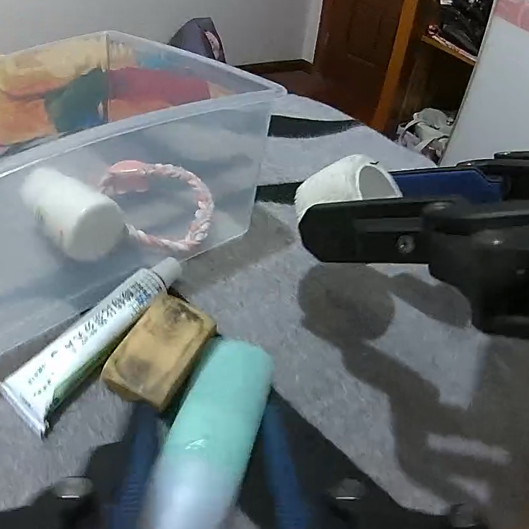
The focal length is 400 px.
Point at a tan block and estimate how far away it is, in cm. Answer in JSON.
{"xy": [159, 351], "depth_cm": 13.3}
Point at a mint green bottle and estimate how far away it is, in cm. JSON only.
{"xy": [212, 433], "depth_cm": 10.9}
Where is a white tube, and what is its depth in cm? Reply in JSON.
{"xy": [88, 340], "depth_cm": 13.2}
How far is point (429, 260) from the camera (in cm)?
8.4
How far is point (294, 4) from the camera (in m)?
1.745
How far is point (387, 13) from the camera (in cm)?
144.4
